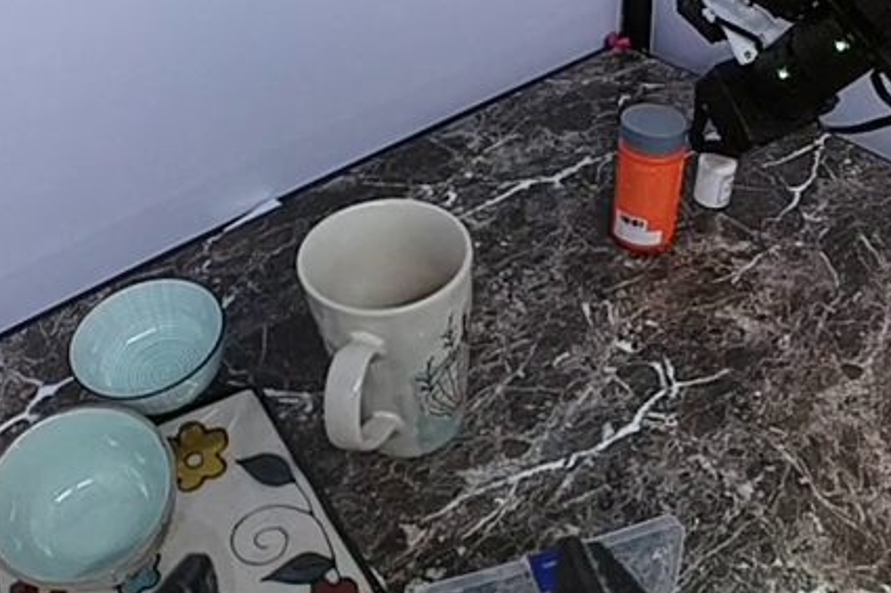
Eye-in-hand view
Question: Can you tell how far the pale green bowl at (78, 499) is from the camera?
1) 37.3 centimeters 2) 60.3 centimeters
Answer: 1) 37.3 centimeters

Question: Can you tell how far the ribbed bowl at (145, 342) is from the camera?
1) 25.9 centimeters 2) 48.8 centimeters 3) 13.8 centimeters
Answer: 2) 48.8 centimeters

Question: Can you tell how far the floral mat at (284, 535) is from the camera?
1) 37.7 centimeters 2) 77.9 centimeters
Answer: 1) 37.7 centimeters

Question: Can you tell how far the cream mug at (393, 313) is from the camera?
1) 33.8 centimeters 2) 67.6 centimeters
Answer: 1) 33.8 centimeters

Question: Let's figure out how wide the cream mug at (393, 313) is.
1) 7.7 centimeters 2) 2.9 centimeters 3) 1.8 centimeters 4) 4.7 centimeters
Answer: 1) 7.7 centimeters

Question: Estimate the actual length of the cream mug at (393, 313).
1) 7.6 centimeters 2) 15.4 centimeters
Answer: 2) 15.4 centimeters

